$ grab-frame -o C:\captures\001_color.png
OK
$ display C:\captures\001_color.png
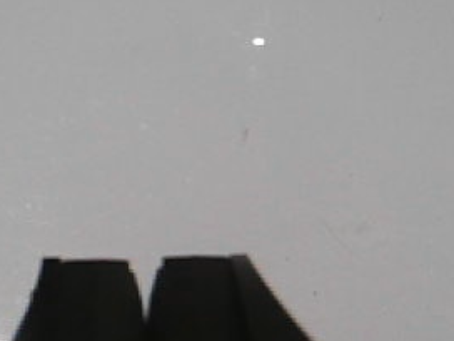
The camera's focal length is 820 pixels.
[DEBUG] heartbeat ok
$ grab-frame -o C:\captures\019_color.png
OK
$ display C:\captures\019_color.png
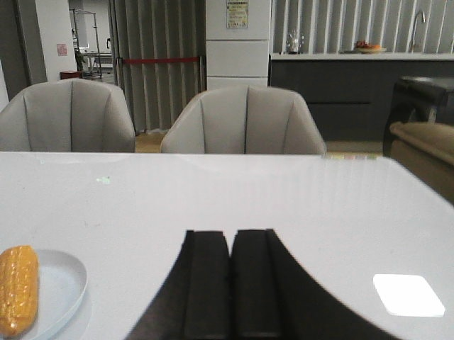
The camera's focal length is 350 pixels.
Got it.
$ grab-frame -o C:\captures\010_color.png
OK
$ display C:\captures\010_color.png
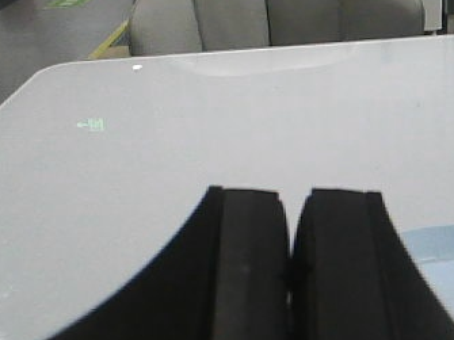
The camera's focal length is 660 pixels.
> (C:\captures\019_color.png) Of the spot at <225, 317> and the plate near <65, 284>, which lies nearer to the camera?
The spot at <225, 317>.
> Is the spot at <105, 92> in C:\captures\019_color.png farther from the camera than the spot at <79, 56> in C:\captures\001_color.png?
Yes.
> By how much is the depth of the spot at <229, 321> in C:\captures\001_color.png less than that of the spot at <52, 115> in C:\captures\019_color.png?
111.7 centimetres.
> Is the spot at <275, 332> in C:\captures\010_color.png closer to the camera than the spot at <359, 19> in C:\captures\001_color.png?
Yes.
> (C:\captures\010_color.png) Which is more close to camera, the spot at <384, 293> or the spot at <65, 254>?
The spot at <384, 293>.
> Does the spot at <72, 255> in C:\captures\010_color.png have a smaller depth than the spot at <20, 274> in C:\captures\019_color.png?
No.
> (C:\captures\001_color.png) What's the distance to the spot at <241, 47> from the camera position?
Approximately 38.6 centimetres.
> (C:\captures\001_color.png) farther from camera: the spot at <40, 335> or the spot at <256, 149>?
The spot at <256, 149>.
